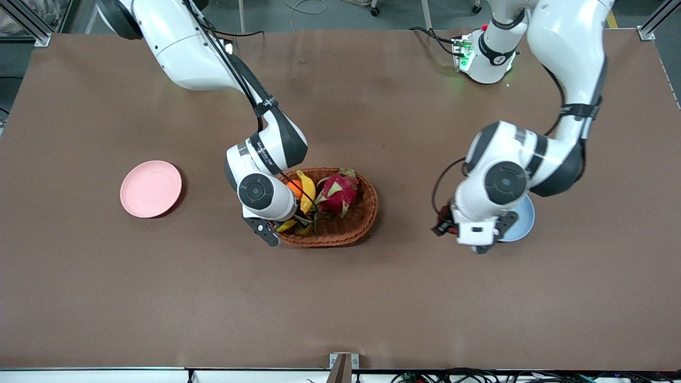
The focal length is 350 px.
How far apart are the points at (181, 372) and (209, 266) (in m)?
0.291
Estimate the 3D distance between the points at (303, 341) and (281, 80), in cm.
90.3
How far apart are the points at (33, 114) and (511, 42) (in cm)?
166.0
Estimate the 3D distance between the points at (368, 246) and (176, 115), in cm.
82.5
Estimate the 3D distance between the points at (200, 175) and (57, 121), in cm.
58.5
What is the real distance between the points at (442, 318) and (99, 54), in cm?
154.5
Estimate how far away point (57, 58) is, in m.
1.349
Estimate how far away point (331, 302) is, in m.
1.020
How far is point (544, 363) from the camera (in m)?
0.953
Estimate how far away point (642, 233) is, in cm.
107.2
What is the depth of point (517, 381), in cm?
94.3
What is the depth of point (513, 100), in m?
1.249
